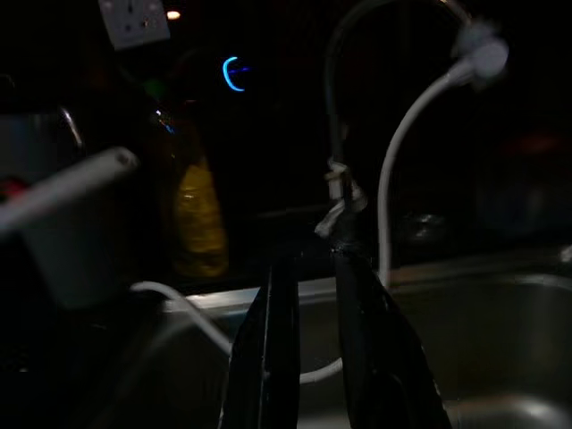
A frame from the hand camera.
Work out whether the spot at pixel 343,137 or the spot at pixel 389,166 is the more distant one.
spot at pixel 343,137

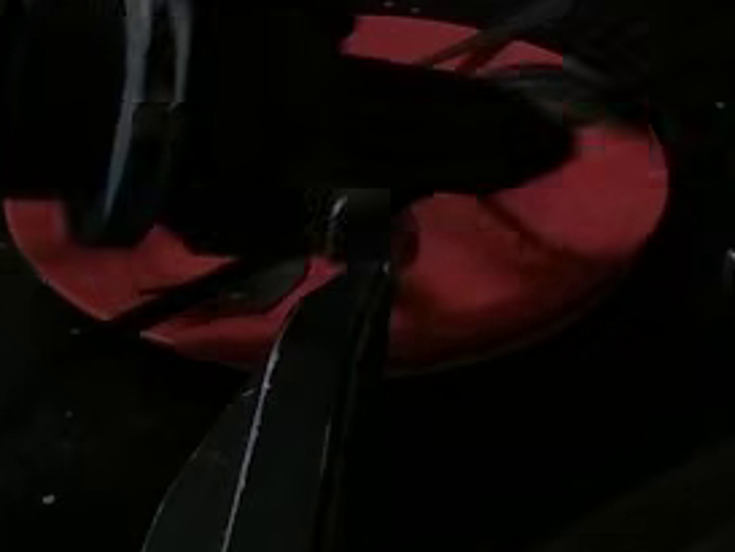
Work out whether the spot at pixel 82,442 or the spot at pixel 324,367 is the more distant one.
spot at pixel 82,442

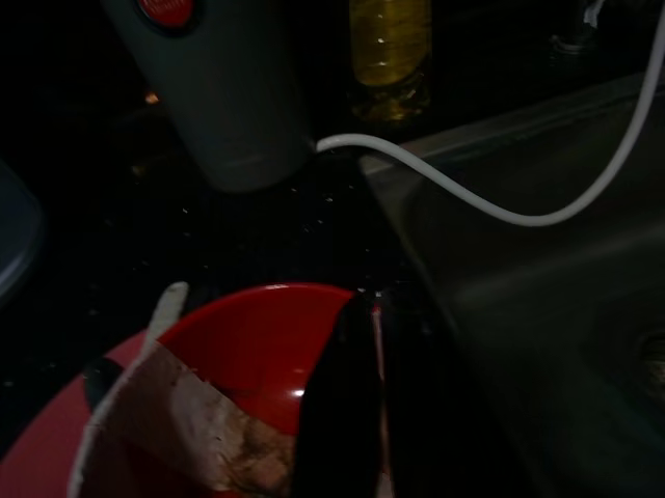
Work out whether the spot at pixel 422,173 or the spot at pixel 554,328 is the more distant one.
spot at pixel 554,328

